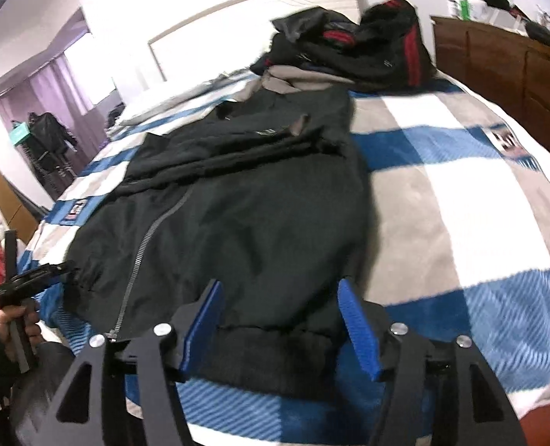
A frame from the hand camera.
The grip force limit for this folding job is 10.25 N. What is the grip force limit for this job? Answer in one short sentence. The grip force limit is 10.25 N.
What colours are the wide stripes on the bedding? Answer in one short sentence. The stripes are blue, white and beige.
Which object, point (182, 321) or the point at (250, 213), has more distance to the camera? The point at (250, 213), by depth.
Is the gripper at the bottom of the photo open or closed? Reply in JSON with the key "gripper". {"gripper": "open"}
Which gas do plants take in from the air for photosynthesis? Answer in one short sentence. Plants take in carbon dioxide for photosynthesis.
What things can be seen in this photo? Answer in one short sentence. There is a dark garment spread on a bed with striped bedding, a dark bundle of cloth, a wooden piece of furniture, a curtain, a hand holding a device, and two gripper fingers.
